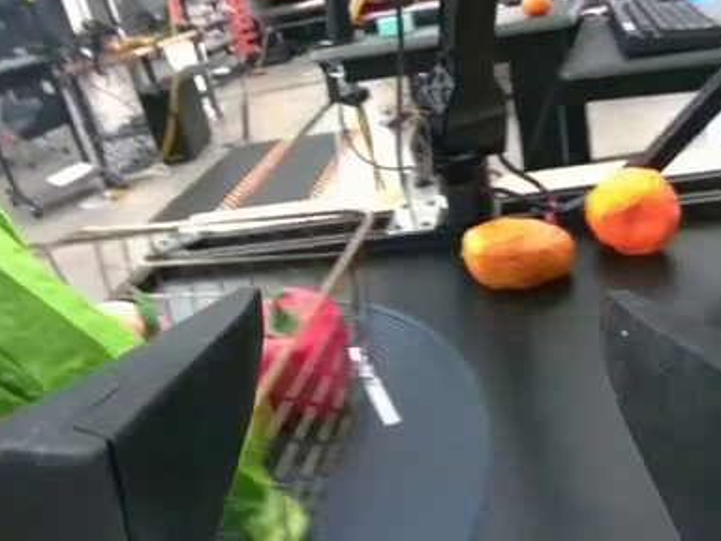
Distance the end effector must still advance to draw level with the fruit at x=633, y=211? The fruit at x=633, y=211 is 37.5 centimetres ahead.
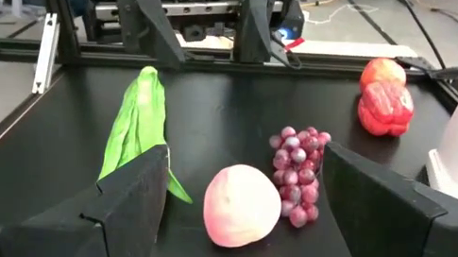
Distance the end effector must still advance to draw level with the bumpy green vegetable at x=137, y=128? The bumpy green vegetable at x=137, y=128 is 26.4 centimetres ahead.
